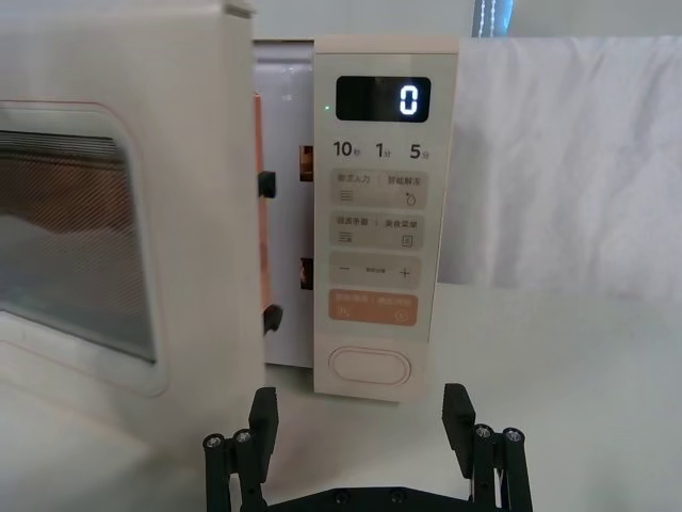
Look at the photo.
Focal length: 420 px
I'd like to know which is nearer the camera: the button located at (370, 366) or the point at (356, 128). the point at (356, 128)
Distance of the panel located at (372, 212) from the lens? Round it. 10 inches
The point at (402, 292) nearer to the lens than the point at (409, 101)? no
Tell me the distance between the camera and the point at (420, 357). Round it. 11 inches
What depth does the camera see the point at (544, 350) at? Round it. 16 inches
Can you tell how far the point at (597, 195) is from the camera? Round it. 22 inches
